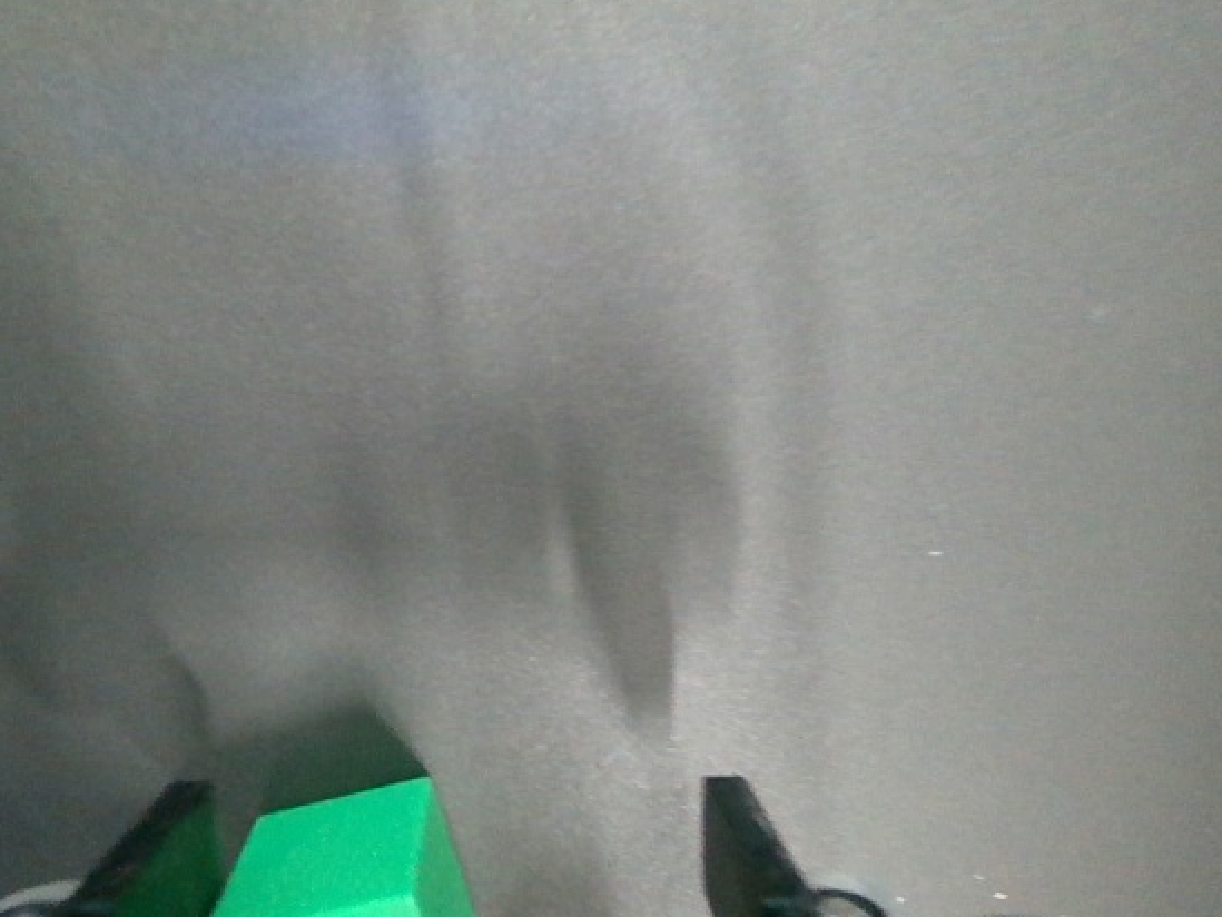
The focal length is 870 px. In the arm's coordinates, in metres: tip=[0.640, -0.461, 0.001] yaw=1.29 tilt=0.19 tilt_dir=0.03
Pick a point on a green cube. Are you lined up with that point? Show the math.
Green cube: at (343, 915)
Going straight down, the gripper lands at: (462, 838)
Error right in the picture ~ -0.016 m
Error up in the picture ~ 0.013 m (measured parallel to the ground, though from here the point appears below the landing spot)
Picture right, in the arm's axes = (cos(yaw), sin(yaw)) = (cos(1.29), sin(1.29)) = (0.277, 0.961)
Picture up, in the arm's axes = (-sin(yaw), cos(yaw)) = (-0.961, 0.277)
Move = error right * picture right + error up * picture up = -0.016 * (0.277, 0.961) + 0.013 * (-0.961, 0.277) = (-0.017, -0.012) m
Goal = tip + move = (0.640, -0.461) + (-0.017, -0.012) = (0.623, -0.473) m
Length of the move = sqrt((-0.017)**2 + (-0.012)**2) = 0.021 m
Lined up (within 0.02 m)? 0.021 >= 0.02, so no
